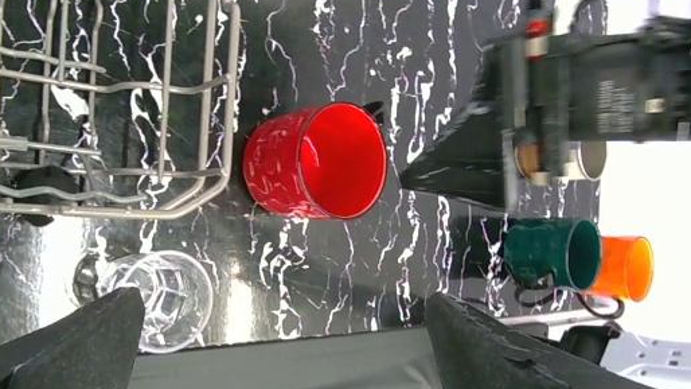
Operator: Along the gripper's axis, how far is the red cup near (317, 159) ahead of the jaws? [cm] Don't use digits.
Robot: Twenty-six centimetres
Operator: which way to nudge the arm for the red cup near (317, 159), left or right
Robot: Right
